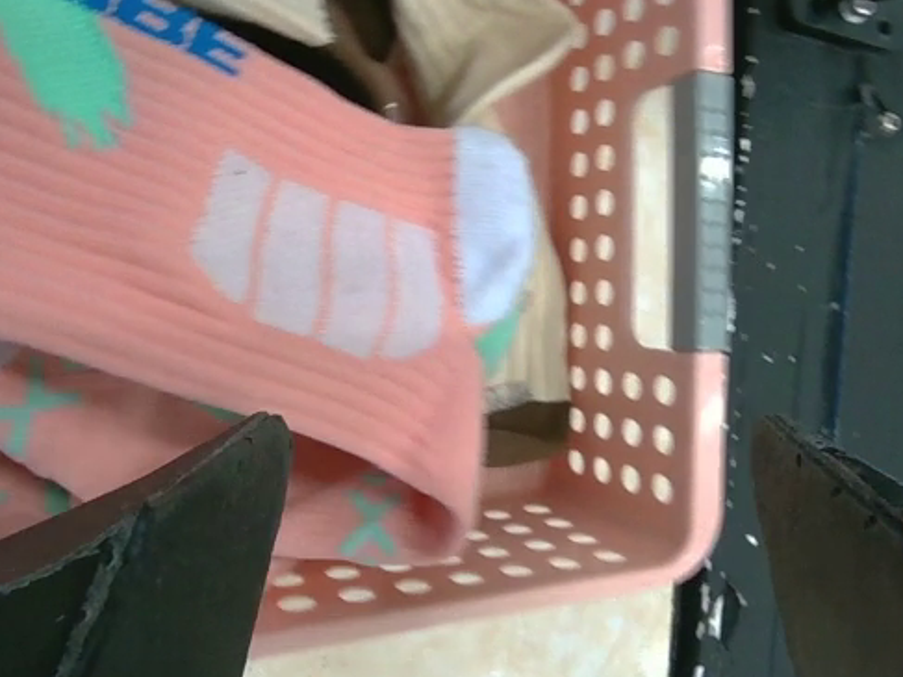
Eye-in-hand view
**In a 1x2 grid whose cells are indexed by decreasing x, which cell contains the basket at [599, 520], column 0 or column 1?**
column 0

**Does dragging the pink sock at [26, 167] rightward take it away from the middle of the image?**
no

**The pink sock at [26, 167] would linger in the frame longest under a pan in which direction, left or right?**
left

